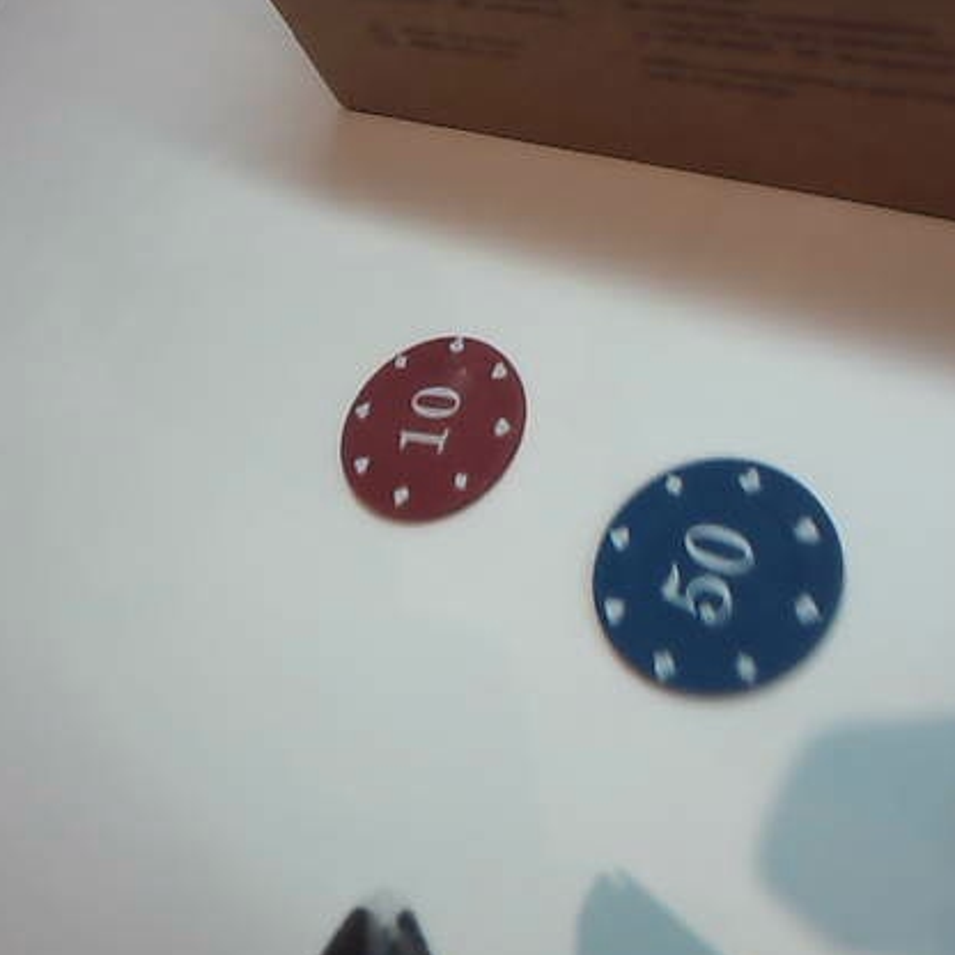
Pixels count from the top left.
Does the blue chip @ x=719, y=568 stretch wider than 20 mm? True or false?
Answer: true
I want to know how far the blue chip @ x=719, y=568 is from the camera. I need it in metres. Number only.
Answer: 0.164
